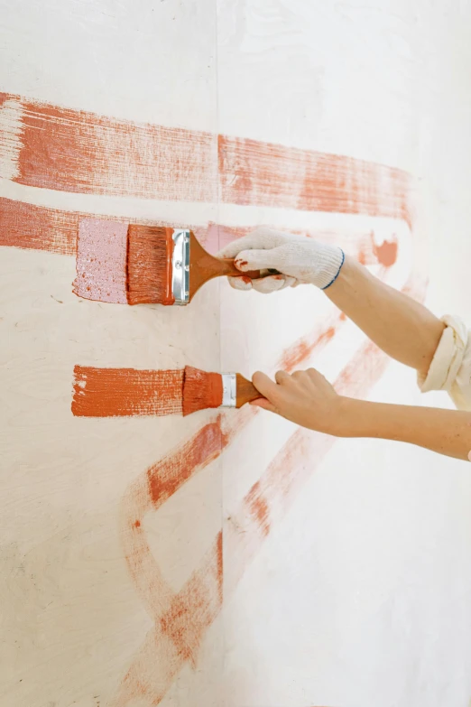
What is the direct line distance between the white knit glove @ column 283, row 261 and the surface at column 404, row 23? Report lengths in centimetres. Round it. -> The distance from the white knit glove @ column 283, row 261 to the surface at column 404, row 23 is 49 cm.
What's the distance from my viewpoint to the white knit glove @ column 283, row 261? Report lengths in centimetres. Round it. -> The camera sees the white knit glove @ column 283, row 261 at a depth of 102 cm.
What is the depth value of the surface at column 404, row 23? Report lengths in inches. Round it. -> The surface at column 404, row 23 sits 50 in from the camera.
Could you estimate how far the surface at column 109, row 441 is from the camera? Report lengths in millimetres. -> From where the picture was taken, the surface at column 109, row 441 is about 1013 mm away.
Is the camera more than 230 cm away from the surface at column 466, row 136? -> Nope.
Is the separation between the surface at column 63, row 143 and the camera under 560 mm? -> Nope.
